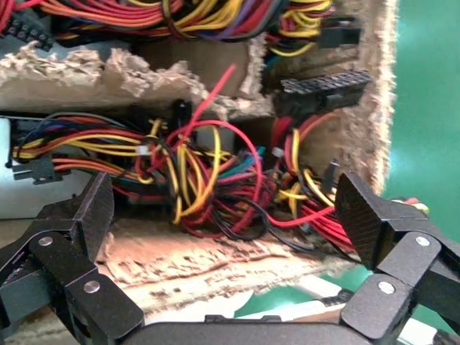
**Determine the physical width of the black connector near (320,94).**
1.9 centimetres

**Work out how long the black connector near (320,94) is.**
4.7 centimetres

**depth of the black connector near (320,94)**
16.9 centimetres

